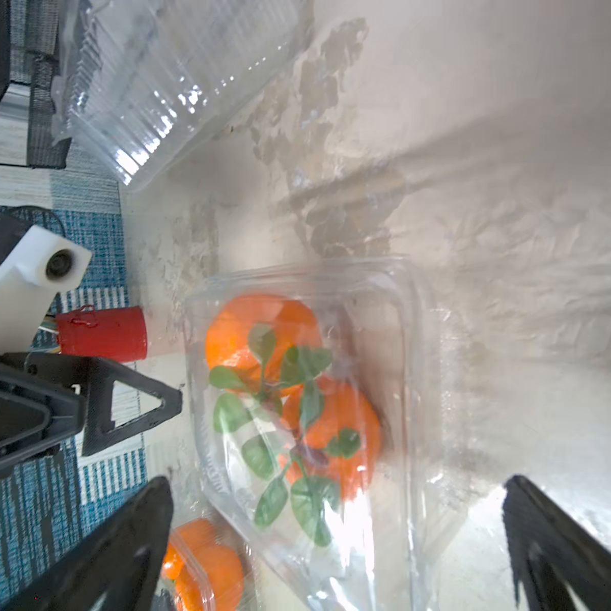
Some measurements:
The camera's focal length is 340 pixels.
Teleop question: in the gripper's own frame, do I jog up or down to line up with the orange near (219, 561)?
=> down
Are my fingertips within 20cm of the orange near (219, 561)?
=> no
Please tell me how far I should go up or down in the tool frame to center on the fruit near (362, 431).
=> 4.8cm down
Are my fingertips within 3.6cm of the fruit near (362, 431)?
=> no
